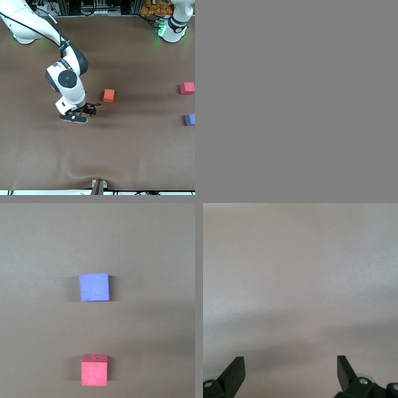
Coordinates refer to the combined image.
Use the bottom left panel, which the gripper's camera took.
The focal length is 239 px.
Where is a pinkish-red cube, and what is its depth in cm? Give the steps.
Pixel: (94, 370)
Edge pixels: (94, 354), (94, 386)
Apparent span = 386 - 354 = 32 px
Actual span: about 7.8 cm
Distance from the camera = focal length * actual span / apparent span = 239 * 7.8 / 32 = 58.3 cm
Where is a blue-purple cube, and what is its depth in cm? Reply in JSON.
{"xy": [94, 288], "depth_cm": 52.2}
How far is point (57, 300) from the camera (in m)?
0.58
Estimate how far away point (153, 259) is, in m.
0.57
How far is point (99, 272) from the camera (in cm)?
57.2
